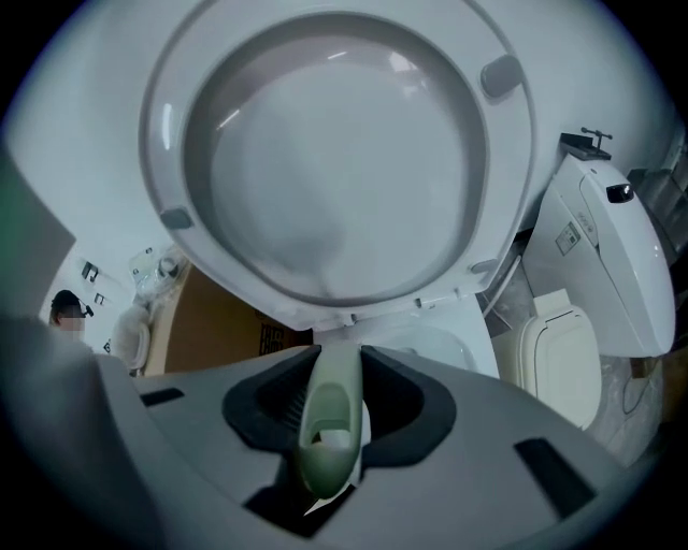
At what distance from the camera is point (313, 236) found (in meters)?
0.156

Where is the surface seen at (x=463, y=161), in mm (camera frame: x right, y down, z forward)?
(91, -82, 93)

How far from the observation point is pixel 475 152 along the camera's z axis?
0.081 meters

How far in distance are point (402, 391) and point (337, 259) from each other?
144 mm

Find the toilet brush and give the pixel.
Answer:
(328, 424)

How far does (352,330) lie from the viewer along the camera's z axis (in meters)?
0.329

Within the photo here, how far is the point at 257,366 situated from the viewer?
71 mm

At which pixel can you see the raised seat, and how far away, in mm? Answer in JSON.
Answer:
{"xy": [339, 150], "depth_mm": 96}

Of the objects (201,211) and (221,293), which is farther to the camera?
(221,293)

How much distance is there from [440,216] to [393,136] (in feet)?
0.280

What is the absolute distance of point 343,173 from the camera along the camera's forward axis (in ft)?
0.357

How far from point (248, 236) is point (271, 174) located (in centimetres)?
6.7

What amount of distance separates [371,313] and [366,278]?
11.3cm

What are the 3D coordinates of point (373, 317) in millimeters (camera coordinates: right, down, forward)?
(61, 98, 322)

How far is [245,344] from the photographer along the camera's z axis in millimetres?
285

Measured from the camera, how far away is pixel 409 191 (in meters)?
0.120

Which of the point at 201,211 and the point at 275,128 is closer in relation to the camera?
the point at 275,128

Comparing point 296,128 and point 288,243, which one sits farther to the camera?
point 288,243

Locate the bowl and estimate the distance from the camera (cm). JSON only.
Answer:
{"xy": [431, 348], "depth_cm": 35.5}

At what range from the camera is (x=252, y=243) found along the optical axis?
15.0 centimetres
